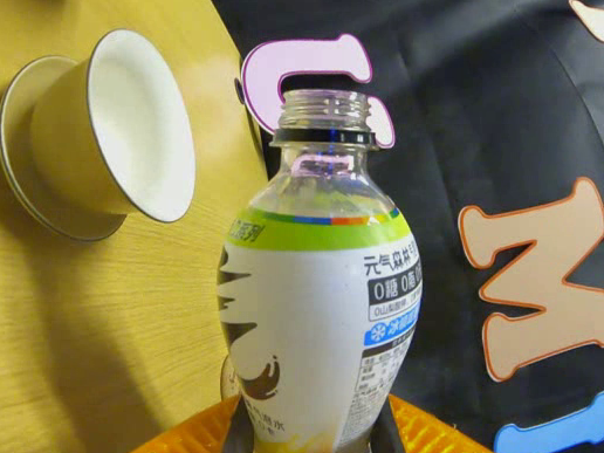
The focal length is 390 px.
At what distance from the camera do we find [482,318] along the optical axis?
0.599 meters

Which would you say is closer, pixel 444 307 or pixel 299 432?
pixel 299 432

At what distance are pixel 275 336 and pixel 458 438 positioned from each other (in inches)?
2.92

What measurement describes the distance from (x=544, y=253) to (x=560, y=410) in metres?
0.366

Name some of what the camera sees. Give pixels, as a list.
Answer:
- water bottle [320, 309]

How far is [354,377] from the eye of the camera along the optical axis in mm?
89

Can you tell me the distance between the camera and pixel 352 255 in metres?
0.084

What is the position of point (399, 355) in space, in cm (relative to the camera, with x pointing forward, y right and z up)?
(9.6, 2.7, -4.1)

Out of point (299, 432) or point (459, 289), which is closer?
point (299, 432)

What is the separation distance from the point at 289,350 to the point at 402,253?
0.039m

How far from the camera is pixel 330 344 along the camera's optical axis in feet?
0.277

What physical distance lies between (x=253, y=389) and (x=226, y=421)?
3.0cm

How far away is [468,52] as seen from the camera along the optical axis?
0.570m

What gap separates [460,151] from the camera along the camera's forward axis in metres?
0.615

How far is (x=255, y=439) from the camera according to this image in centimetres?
11.0

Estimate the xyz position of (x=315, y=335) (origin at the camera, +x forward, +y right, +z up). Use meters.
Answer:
(0.084, 0.003, -0.029)

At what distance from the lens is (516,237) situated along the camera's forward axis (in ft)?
1.983
